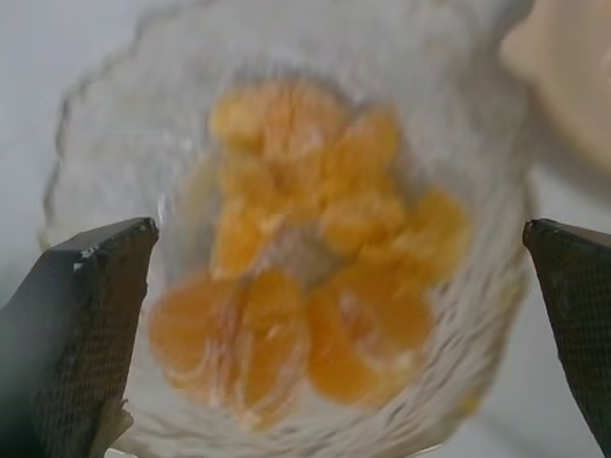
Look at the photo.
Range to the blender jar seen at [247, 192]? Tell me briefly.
No blender jar in view, so I can't say.

Give a pixel on any orange segments, and its distance along the optical axis in inches.
[272, 326], 8.1 in

